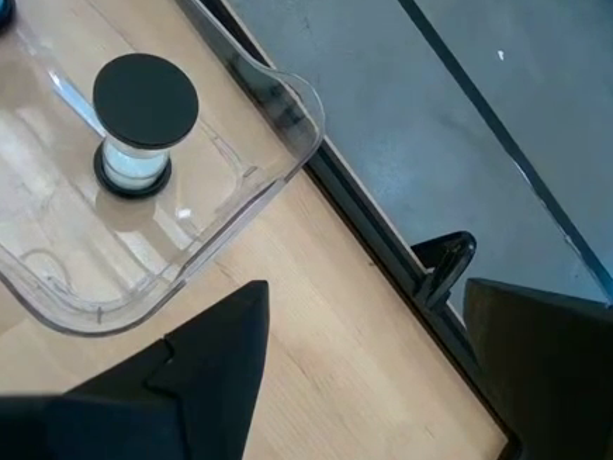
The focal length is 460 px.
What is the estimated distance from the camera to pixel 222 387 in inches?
2.90

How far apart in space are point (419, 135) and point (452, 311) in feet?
4.191

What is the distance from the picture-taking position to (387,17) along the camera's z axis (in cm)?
160.7

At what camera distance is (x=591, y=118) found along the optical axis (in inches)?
77.48

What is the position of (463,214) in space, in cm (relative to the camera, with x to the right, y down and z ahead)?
(54.1, -5.3, 155.0)

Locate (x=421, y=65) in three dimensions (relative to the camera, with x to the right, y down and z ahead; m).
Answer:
(0.415, -0.595, 1.623)

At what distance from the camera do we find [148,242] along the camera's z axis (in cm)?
30.3

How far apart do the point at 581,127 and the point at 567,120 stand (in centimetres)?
8.7

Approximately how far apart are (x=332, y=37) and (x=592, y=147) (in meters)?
1.276

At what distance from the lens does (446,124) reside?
160.9cm

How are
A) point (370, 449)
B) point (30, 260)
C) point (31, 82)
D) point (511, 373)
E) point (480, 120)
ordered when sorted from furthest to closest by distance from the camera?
point (480, 120), point (370, 449), point (31, 82), point (30, 260), point (511, 373)

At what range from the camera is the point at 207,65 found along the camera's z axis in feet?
1.133

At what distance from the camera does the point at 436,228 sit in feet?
4.883

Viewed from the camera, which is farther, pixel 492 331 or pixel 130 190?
pixel 130 190

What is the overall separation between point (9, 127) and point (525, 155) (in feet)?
5.893

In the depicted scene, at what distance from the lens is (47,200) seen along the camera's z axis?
0.934 feet

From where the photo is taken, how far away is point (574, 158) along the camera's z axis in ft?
6.107

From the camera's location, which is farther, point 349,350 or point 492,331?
point 349,350

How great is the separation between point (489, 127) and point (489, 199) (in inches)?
11.59

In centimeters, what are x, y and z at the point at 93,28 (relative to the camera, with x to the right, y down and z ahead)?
(-14.6, -13.8, 31.7)

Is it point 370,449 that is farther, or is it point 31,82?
point 370,449

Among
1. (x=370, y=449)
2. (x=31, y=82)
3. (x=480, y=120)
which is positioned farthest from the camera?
(x=480, y=120)

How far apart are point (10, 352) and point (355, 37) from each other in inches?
58.85
